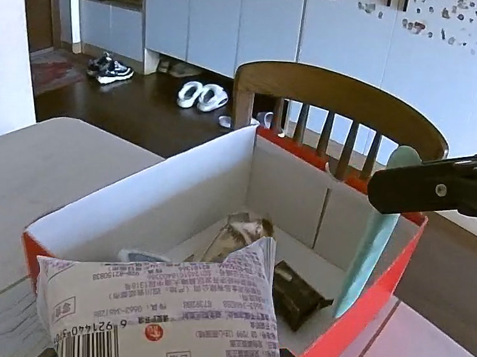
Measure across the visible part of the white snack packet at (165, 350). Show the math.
Physical span ≈ 5.8 cm
Edge pixels: (58, 355), (278, 346)
Apparent span = √((278 - 58)² + (355 - 346)²) = 220 px
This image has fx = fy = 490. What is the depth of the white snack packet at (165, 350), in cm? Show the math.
Distance from the camera = focal length · physical span / apparent span = 490 · 5.8 / 220 = 12.9 cm
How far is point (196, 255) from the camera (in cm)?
49.3
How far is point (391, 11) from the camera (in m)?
1.587
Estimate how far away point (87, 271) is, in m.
0.134
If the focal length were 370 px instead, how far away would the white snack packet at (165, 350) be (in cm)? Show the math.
Distance from the camera = focal length · physical span / apparent span = 370 · 5.8 / 220 = 9.8 cm
